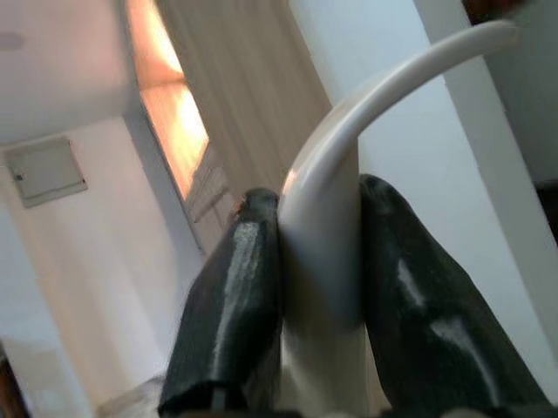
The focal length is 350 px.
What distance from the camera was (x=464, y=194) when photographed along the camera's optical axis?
2.693 ft

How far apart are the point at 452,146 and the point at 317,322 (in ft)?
2.754

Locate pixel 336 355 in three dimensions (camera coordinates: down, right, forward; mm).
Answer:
(35, 13, 80)

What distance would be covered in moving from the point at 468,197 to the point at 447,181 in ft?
0.196

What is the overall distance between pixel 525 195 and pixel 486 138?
159 millimetres

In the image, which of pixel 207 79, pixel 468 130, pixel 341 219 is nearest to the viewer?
pixel 341 219

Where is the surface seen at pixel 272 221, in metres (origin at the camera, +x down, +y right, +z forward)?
(0.003, -0.001, 0.071)

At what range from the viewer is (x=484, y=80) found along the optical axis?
79.6 cm

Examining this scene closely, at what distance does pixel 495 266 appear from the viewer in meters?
0.814

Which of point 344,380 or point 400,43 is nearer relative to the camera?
point 344,380

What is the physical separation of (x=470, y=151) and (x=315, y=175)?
0.827m

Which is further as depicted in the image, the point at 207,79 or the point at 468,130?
the point at 207,79

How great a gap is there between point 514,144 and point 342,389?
0.914 meters

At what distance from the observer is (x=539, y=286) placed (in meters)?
0.775

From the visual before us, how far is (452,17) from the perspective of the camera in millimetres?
791

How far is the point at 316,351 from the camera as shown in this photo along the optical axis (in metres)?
0.081

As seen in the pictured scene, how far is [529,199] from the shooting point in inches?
31.31

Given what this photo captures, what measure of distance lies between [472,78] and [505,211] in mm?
305

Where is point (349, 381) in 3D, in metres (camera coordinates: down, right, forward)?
(0.041, 0.016, 0.080)

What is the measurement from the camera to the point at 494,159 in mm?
784

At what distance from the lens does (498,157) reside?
788mm

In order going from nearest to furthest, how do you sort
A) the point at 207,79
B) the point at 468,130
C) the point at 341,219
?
the point at 341,219
the point at 468,130
the point at 207,79
